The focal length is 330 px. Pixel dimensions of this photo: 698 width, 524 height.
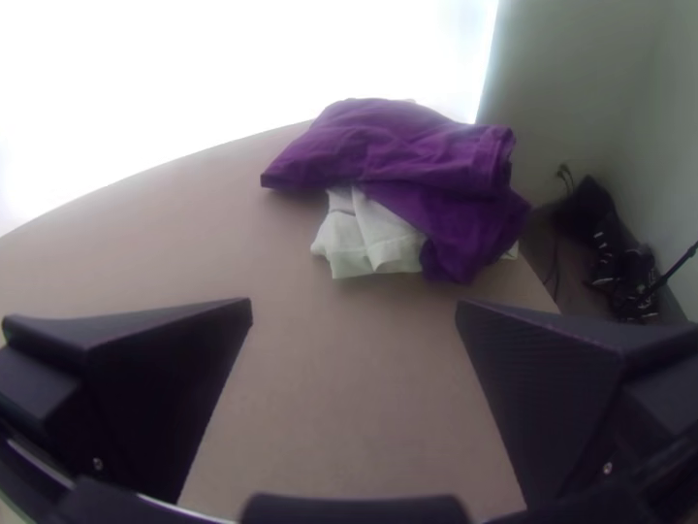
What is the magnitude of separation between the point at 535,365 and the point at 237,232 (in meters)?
0.357

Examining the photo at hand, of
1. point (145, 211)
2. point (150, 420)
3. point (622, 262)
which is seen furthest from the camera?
point (622, 262)

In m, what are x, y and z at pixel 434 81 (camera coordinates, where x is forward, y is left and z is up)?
(0.660, -0.196, 0.408)

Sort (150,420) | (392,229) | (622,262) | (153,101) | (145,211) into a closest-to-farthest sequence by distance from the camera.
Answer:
(150,420) < (392,229) < (145,211) < (153,101) < (622,262)

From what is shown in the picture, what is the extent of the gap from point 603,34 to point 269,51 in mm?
993

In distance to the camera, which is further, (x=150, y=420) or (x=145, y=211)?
(x=145, y=211)

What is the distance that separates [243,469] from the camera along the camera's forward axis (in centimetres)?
23.5

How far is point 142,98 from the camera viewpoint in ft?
1.629

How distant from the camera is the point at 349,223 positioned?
1.067 feet

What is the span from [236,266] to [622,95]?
141.4 centimetres

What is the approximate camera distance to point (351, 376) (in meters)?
0.281

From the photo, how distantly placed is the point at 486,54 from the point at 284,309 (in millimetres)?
722

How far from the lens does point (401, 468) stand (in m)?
0.235

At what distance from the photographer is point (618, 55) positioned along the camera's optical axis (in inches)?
26.80

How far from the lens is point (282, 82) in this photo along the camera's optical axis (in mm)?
578

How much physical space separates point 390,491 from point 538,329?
0.236 meters

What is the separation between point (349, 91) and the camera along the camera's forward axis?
0.634m

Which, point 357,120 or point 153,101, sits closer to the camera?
point 357,120

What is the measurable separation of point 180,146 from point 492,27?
0.747 metres

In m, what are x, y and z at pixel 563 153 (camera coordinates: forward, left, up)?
(1.013, -0.810, 0.384)

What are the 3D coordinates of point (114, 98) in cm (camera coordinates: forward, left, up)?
(47.1, 46.4, 30.0)

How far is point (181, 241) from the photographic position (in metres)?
0.369
